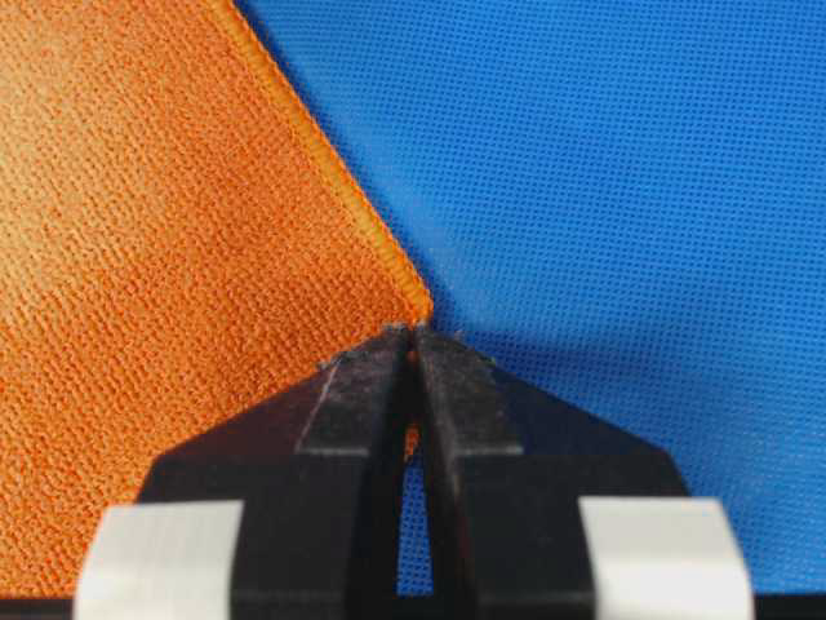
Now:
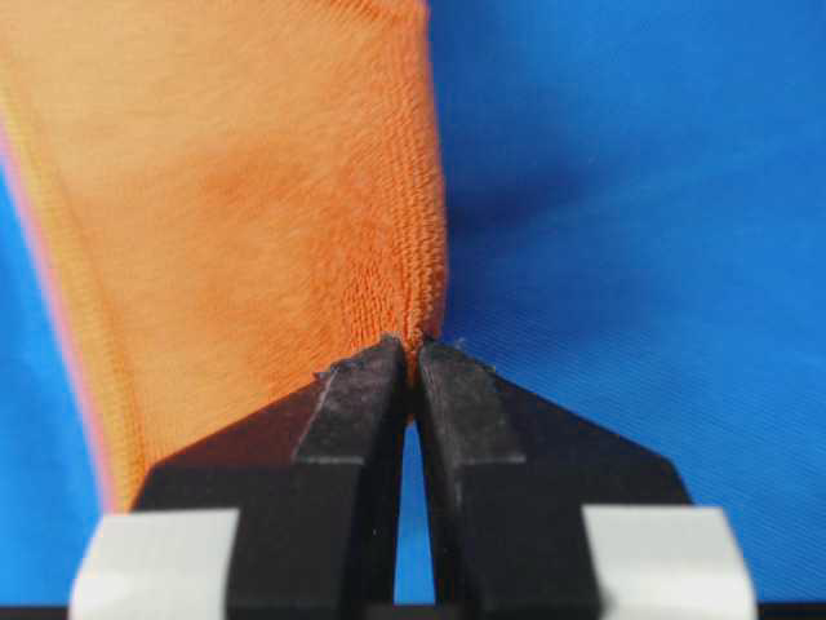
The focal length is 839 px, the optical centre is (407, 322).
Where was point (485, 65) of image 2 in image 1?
out of view
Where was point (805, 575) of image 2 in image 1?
out of view
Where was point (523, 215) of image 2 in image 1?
out of view
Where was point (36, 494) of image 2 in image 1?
out of view
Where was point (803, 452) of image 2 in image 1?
out of view
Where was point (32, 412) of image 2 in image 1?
out of view
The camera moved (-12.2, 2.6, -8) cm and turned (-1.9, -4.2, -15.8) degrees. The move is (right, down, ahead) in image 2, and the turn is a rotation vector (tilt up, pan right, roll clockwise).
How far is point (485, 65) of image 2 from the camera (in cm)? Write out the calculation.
Match in image 1: out of view, so can't triangulate
Depth by eye ≈ 26.6 cm
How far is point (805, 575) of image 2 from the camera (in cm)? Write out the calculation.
Match in image 1: out of view, so can't triangulate
Depth by eye ≈ 23.7 cm
